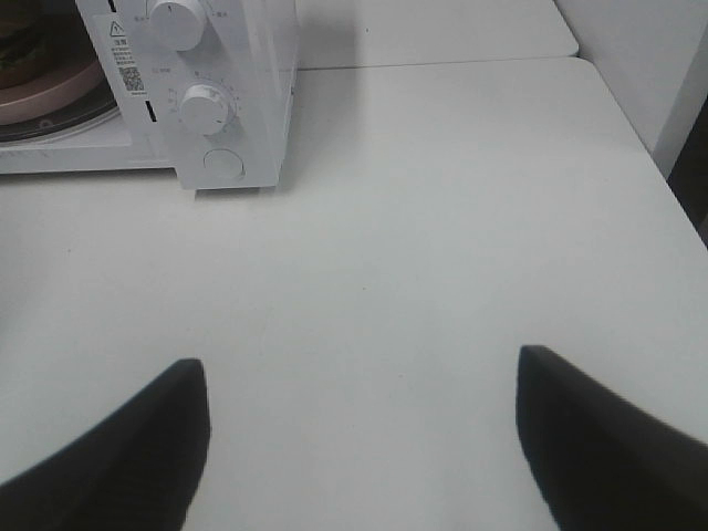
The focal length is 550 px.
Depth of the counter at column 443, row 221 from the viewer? 50.7 cm.
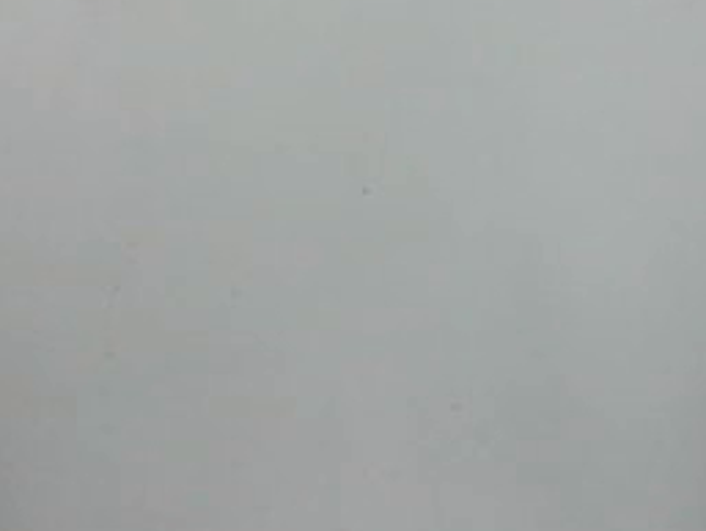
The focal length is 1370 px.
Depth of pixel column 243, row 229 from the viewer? 44.8 cm.
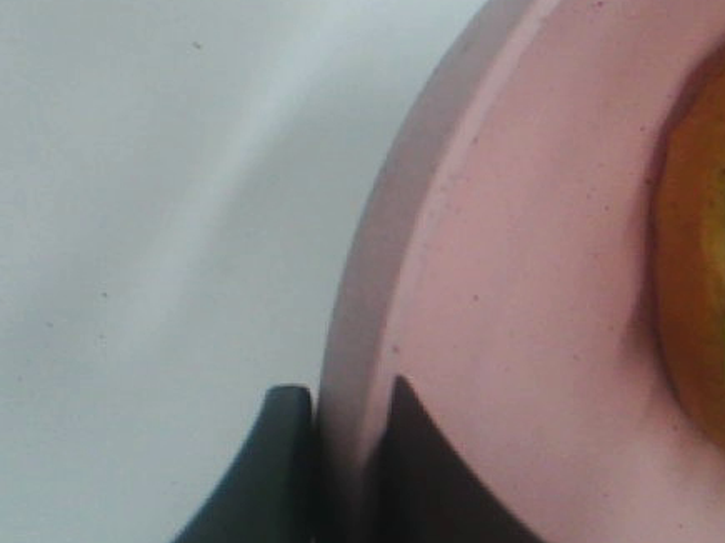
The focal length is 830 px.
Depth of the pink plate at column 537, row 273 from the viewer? 13.2 cm.
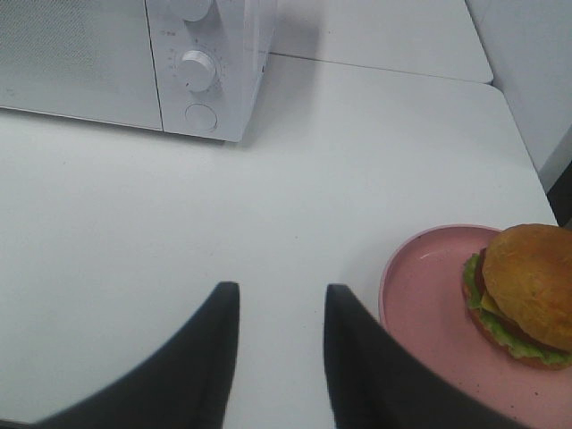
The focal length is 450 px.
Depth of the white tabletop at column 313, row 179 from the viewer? 50.1 cm.
